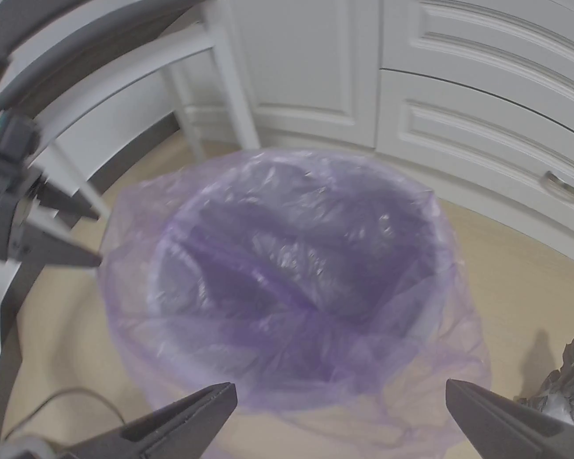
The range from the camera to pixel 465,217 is 418 mm.
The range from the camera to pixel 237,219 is 246 mm.
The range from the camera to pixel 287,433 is 249 mm.
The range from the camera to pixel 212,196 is 229 mm.
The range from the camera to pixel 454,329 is 280 mm.
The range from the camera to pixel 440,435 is 186 mm.
